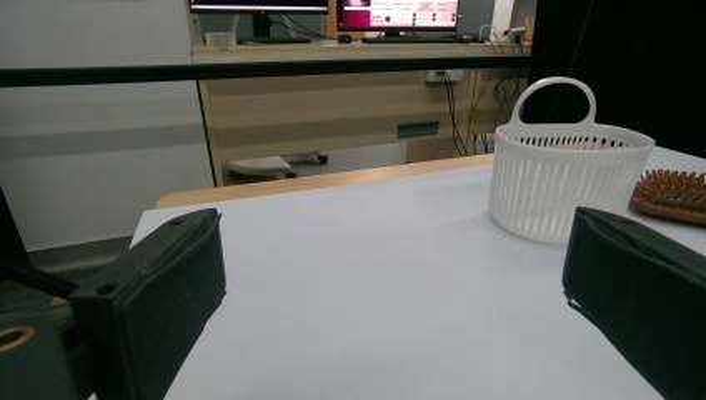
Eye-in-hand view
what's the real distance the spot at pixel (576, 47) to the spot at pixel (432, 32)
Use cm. Approximately 70 cm.
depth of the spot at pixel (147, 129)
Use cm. Its depth is about 127 cm.
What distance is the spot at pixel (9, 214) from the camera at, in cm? It's about 121 cm away.
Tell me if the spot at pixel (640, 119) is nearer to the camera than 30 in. no
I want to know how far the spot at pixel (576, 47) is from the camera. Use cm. Approximately 133 cm.
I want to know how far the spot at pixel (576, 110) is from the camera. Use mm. 1428 mm from the camera.
